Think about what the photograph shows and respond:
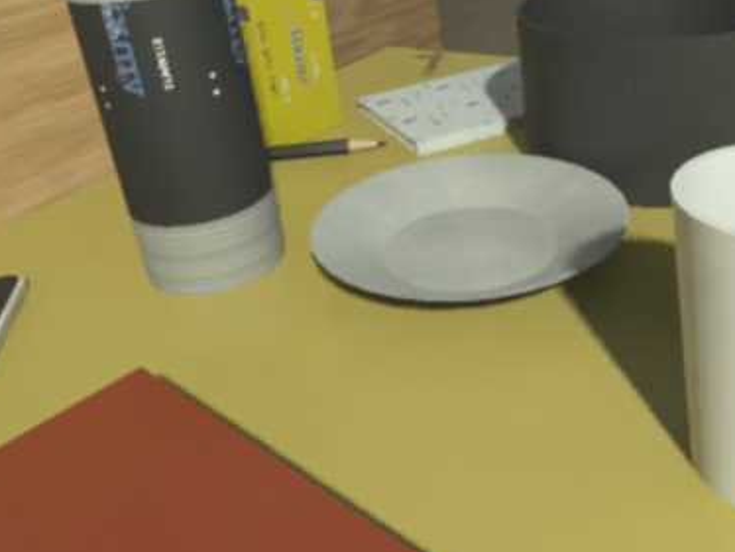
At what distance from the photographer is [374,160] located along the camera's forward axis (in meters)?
0.567

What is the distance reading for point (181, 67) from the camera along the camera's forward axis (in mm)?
382

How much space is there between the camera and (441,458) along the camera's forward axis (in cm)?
31.1

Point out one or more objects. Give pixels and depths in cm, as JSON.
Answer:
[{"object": "plate", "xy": [470, 226], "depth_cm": 45.6}, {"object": "pot", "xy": [716, 79], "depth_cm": 41.2}]

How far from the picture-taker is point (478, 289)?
400mm

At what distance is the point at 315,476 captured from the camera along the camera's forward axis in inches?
12.32

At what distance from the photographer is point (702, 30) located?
0.545m

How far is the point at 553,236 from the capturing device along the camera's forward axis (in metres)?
0.434

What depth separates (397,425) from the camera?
1.084 ft
